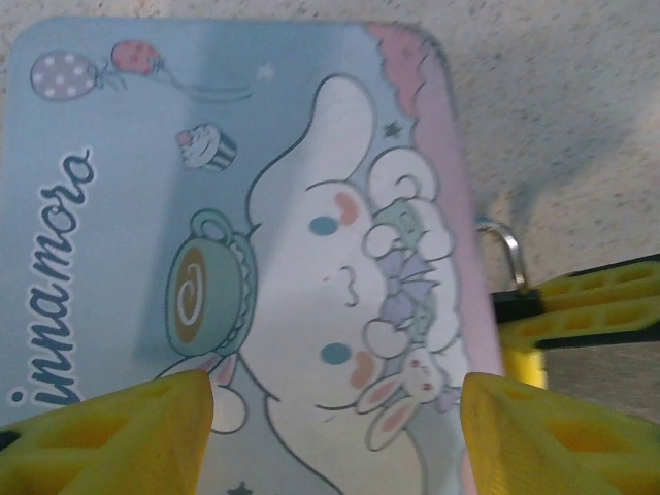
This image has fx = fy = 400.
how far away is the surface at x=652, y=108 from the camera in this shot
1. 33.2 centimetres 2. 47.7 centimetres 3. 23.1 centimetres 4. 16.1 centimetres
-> 3
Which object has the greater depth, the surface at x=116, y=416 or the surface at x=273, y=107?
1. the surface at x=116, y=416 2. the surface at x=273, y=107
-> 2
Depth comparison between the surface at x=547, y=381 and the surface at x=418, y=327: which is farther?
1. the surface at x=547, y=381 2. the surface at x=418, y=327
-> 1
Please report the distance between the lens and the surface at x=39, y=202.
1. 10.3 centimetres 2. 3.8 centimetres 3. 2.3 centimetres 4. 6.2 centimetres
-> 1
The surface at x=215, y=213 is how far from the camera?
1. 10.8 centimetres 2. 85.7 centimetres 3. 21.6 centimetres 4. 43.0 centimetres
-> 1
